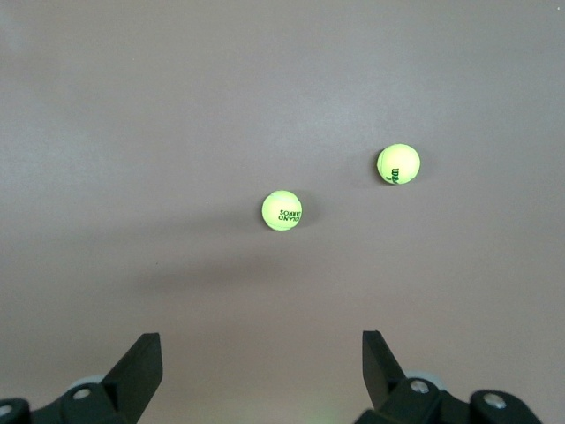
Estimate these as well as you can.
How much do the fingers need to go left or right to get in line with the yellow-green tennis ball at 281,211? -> Close to 0.9 cm right.
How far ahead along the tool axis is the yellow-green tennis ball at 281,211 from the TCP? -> 40.6 cm along the approach axis.
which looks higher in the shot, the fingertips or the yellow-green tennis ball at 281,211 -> In the shot, the yellow-green tennis ball at 281,211 appears higher than the fingertips.
